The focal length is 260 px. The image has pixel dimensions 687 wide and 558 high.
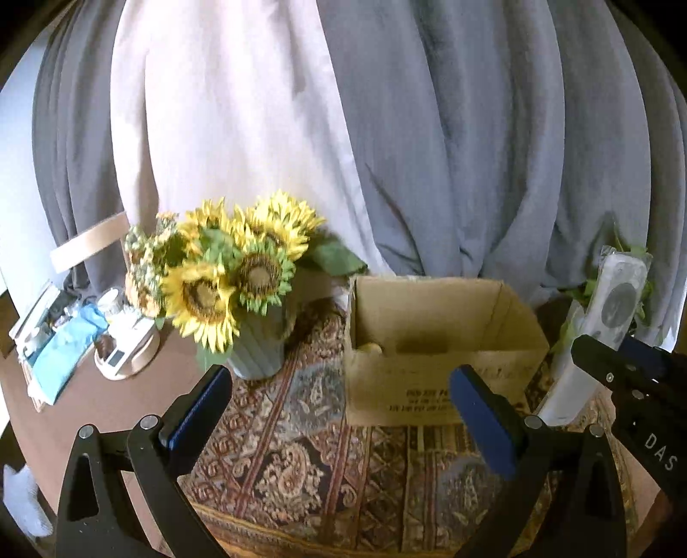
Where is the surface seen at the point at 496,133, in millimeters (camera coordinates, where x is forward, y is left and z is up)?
(288, -229, 234)

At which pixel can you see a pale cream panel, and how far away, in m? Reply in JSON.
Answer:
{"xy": [232, 128], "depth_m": 0.333}

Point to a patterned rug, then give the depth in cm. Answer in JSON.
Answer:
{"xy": [335, 464], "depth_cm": 27.7}

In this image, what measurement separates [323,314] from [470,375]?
1.414ft

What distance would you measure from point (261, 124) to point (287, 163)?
77 mm

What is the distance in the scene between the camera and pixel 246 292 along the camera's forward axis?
242 millimetres

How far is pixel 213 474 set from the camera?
25.1 centimetres

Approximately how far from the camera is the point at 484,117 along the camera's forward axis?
10.30 inches

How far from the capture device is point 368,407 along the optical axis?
29.0 centimetres

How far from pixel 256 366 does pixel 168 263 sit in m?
0.203

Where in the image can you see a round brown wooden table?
(85, 395)

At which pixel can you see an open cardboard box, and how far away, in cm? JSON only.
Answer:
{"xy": [442, 343], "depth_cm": 41.2}

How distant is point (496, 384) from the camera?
251 mm

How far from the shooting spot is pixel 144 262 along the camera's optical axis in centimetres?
23.8

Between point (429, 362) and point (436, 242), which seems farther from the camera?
point (436, 242)

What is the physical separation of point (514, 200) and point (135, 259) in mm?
526

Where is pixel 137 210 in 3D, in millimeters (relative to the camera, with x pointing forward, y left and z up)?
(426, 440, 176)

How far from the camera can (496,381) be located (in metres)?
0.248

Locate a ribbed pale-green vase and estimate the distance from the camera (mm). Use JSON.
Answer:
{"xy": [258, 348], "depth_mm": 355}

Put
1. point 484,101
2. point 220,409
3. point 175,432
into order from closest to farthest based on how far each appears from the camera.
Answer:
point 175,432, point 220,409, point 484,101

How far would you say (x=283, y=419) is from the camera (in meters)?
0.335
